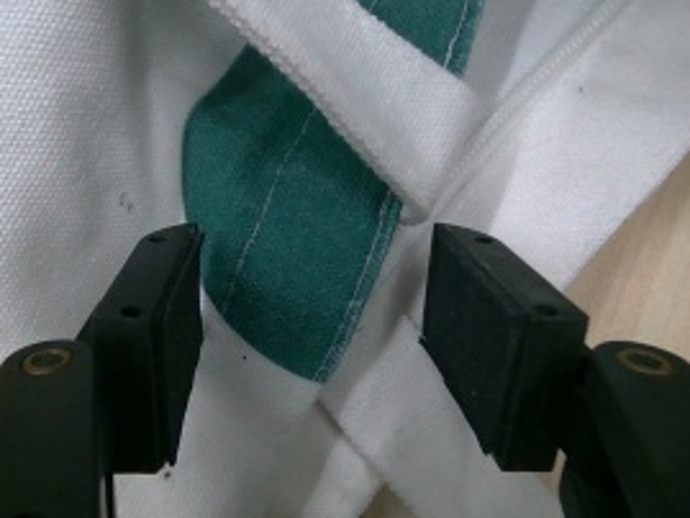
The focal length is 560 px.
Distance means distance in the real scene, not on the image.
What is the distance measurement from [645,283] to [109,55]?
0.387ft

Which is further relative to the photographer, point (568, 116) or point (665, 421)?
point (568, 116)

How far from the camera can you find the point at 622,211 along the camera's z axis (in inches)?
4.47

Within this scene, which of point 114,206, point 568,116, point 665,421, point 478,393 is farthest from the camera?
point 568,116

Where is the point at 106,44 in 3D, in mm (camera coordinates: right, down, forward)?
(-39, -35, 88)

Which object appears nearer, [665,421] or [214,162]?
[665,421]

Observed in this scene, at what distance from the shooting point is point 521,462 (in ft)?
0.240

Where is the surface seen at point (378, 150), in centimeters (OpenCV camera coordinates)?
(0.5, -1.7, 8.9)

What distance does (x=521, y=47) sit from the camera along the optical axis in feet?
0.420

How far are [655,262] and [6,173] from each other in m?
0.131

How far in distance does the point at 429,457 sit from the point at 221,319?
46mm

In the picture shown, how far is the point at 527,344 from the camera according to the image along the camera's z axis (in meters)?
0.068

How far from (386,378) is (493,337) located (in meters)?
0.036

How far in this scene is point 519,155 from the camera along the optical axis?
0.391 ft

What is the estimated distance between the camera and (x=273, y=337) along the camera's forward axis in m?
0.100

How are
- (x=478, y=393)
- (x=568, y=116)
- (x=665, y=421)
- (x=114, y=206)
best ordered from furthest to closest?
(x=568, y=116), (x=114, y=206), (x=478, y=393), (x=665, y=421)

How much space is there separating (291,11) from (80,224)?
0.165 ft

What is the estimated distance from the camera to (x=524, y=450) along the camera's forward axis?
73 millimetres

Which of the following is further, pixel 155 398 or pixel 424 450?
pixel 424 450

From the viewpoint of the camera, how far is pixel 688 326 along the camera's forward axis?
12.6 centimetres

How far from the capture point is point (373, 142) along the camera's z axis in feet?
0.289

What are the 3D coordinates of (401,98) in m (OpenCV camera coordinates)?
(0.009, -0.026, 0.093)
